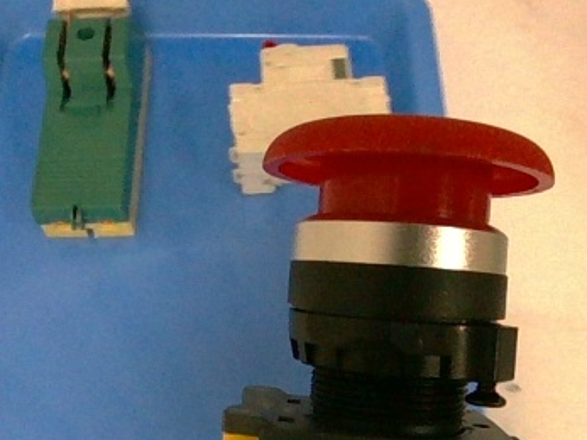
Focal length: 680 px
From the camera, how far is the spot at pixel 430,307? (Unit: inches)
3.1 inches
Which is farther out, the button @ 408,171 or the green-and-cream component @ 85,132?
the green-and-cream component
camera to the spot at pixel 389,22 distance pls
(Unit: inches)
15.0 inches
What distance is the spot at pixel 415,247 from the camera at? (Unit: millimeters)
79 millimeters
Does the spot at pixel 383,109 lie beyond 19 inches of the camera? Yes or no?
no
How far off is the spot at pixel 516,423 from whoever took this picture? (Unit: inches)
11.4 inches
